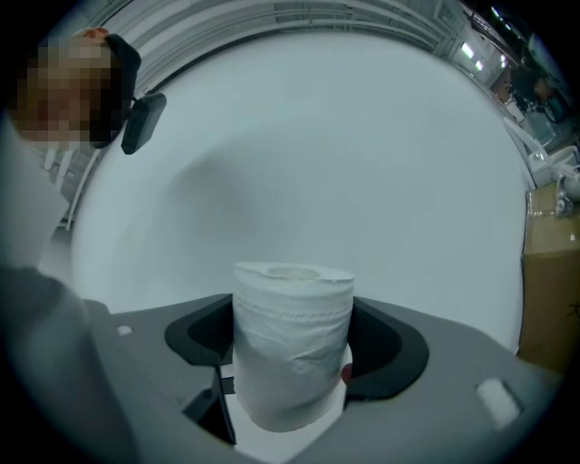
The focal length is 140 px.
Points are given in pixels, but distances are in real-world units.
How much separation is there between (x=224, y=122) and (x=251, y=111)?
2.54 inches

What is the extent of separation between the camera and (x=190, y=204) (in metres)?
0.20

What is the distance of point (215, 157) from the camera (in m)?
0.21

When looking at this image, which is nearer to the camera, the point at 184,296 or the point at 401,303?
the point at 401,303

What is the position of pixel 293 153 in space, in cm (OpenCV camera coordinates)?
(0.2, -12.1, 19.9)

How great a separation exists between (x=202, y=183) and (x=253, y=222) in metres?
0.13

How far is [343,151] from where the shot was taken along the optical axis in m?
0.19

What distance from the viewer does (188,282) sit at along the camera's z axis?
176mm

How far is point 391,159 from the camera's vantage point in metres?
0.18

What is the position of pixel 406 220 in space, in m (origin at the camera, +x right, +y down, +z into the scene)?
(0.164, -0.014, 0.162)

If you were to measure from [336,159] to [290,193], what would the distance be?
90 mm

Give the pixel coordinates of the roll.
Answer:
(292, 326)

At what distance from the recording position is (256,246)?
177mm

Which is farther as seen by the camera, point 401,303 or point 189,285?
point 189,285

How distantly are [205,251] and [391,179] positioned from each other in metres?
0.30

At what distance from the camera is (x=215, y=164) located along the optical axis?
21.2cm

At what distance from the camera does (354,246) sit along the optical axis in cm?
16.4
